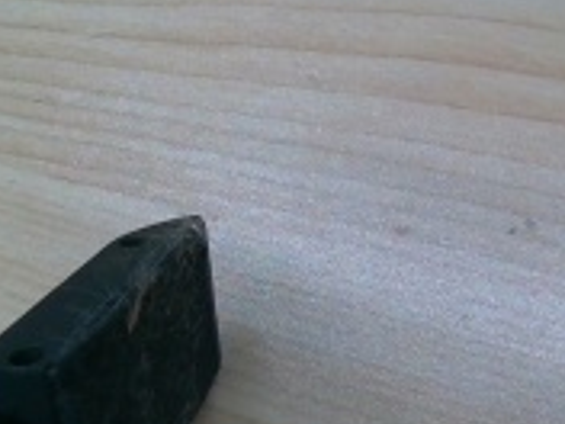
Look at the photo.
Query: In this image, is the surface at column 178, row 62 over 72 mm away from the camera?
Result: yes
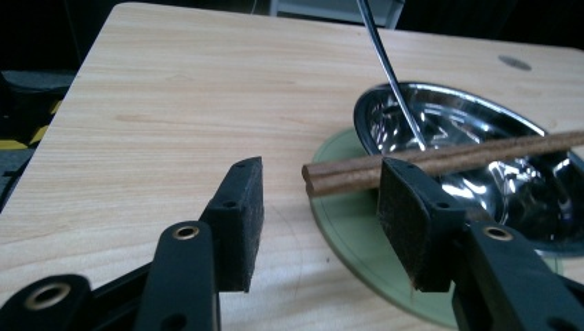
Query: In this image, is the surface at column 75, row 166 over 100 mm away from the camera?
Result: yes
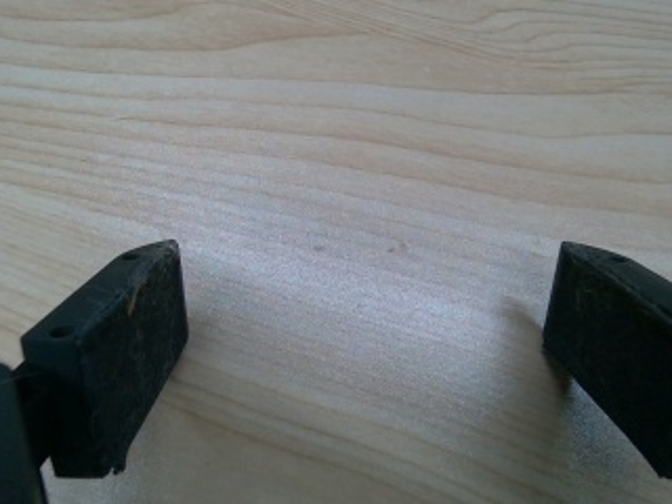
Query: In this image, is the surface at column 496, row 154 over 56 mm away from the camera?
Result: yes
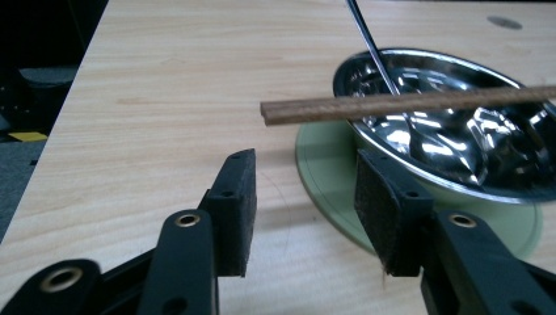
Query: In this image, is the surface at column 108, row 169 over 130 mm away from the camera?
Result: yes
